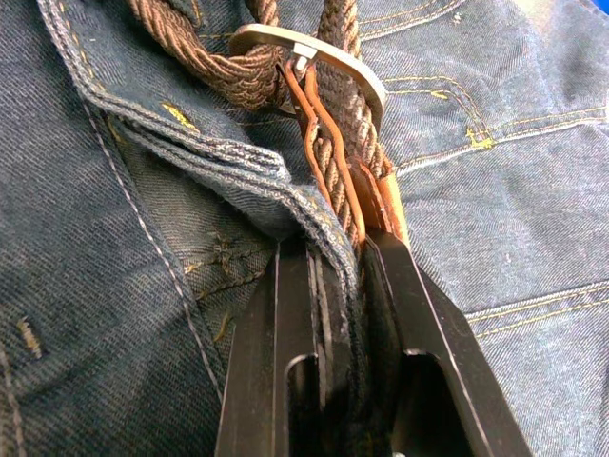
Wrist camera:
Q1. Depth estimate for point [462, 261], please. No need to be exact.
A1. Roughly 15 centimeters.

Q2. How far does the camera sit from point [265, 141]? No need to be exact.
A2. That's 12 centimeters.

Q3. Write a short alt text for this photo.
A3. Black gripper holding denim beside a braided brown belt

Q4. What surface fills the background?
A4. The background is mostly blue denim with visible stitching.

Q5. How far from the camera would you say the buckle at pixel [309, 52] is? No need to be exact.
A5. I'd say 9 centimeters.

Q6. How much distance separates the camera from the braided belt at pixel [347, 114]? No need to be exact.
A6. Close to 10 centimeters.

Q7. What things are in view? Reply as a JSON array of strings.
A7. ["blue denim clothing", "brown braided belt", "metal buckle", "black gripper fingers"]

